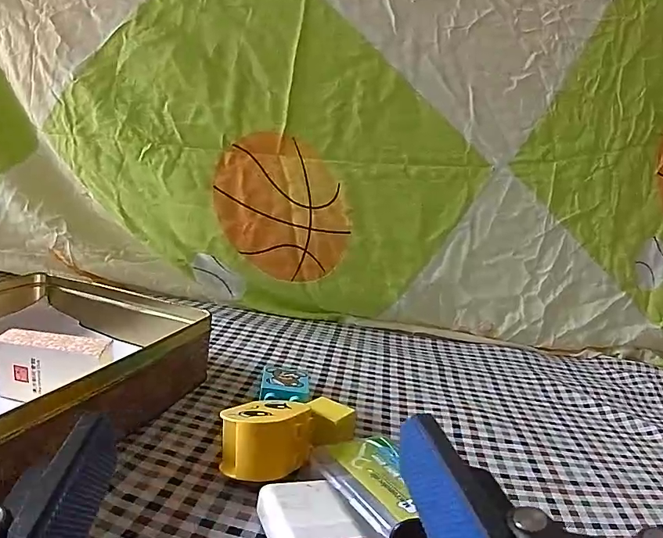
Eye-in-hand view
If you measured from the camera, would point (x=131, y=285) or point (x=312, y=474) be closer?
A) point (x=312, y=474) B) point (x=131, y=285)
Answer:
A
How far off is point (x=69, y=166) from point (x=312, y=474)?
A) 19 inches B) 37 inches
Answer:
A
How far back from the lens is point (x=69, y=166)?
A) 63 inches B) 12 inches C) 20 inches D) 36 inches
Answer:
C
which is deeper point (x=568, y=197) or point (x=172, y=407)
A) point (x=172, y=407) B) point (x=568, y=197)
Answer:
B
